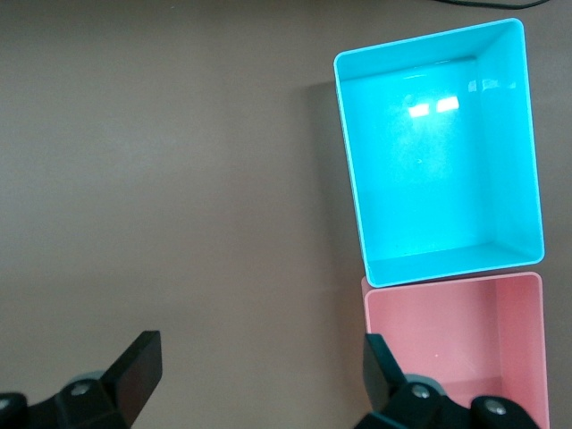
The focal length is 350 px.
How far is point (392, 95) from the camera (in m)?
0.550
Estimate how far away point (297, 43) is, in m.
0.550
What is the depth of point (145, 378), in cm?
13.4
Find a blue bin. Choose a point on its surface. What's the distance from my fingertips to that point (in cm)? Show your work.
Where the fingertips would meet: pixel (265, 341), depth ≈ 16.4 cm
Blue bin: pixel (435, 113), depth ≈ 55.0 cm
Ahead = object depth − fingertip depth = 55.0 − 16.4 = 38.6 cm
Right of the fingertips ≈ 24.6 cm
Down from the fingertips ≈ -22.3 cm
Straight-line distance = √(ahead² + right² + down²) = √(38.6² + 24.6² + (-22.3)²) = 50.9 cm
